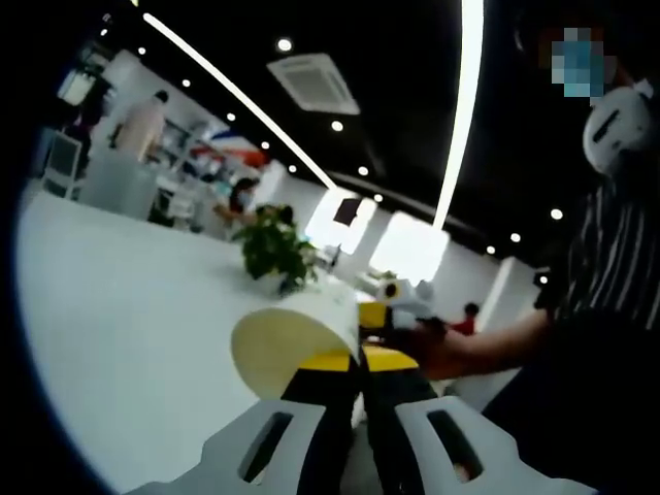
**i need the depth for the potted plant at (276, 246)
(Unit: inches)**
Estimated at 30.7in.

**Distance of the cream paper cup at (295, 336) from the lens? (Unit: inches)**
That's 3.9in.

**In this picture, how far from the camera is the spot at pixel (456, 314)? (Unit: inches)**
Roughly 193.7in.

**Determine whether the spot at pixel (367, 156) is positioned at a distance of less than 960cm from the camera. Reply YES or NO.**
YES

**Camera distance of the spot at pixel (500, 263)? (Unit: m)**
4.817m from the camera.

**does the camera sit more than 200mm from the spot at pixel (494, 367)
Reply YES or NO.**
YES

